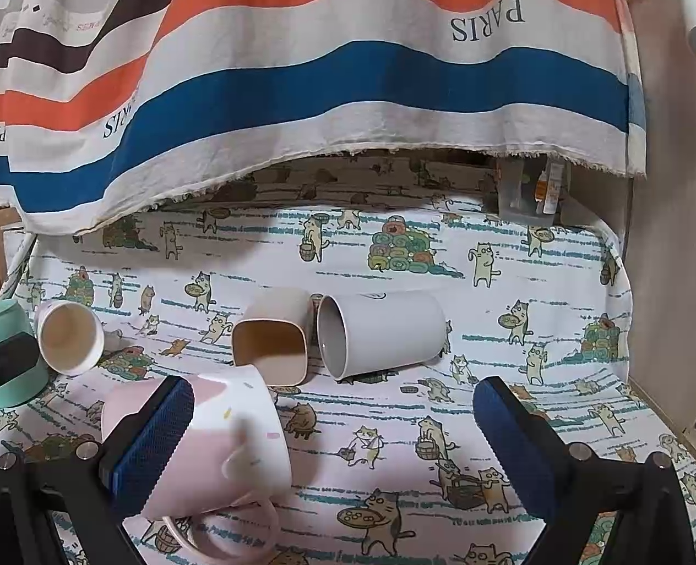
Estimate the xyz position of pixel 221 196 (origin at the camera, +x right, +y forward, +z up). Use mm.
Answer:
(-184, 460, 127)

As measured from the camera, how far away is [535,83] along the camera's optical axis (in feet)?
0.859

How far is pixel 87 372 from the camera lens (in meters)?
0.274

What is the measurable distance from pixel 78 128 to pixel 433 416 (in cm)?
60.9

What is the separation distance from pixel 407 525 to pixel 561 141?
14.00 inches

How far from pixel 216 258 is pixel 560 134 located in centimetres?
42.1

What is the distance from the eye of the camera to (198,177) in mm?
287

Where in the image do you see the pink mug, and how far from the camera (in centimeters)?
(224, 438), 14.2 centimeters

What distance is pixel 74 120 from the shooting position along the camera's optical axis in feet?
1.154

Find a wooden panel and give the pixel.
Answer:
(687, 240)

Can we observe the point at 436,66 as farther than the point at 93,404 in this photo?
Yes

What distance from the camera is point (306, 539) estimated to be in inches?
5.93

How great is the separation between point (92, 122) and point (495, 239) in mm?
582

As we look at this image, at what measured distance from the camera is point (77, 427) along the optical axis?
198 millimetres

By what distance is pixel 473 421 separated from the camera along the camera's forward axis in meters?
0.264

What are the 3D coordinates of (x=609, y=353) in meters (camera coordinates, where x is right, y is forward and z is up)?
(0.352, 0.347, -0.095)

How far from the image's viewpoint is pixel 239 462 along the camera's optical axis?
14.2 centimetres

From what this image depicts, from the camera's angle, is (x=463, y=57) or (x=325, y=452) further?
(x=463, y=57)
